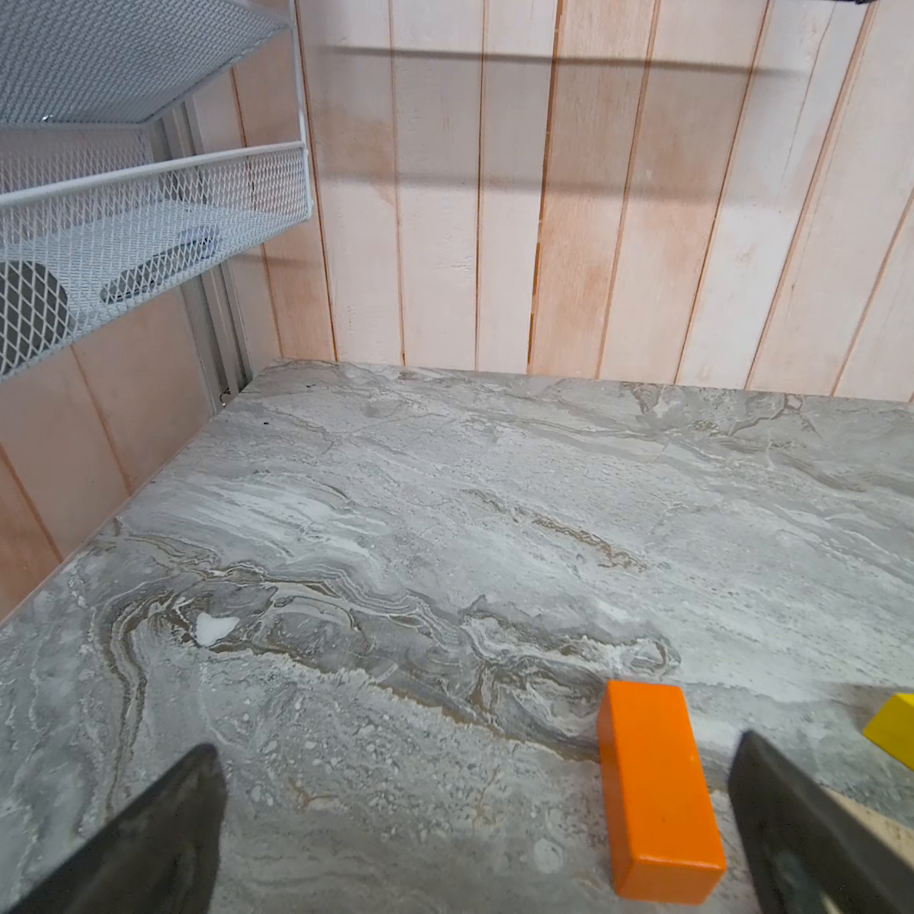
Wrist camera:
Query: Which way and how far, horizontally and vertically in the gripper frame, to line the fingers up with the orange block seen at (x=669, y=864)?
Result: Right by 2.3 inches; down by 3.2 inches.
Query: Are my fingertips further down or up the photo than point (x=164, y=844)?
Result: Up.
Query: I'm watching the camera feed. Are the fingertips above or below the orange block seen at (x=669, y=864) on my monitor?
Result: Above.
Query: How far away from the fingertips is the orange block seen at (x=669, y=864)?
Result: 4.1 inches.
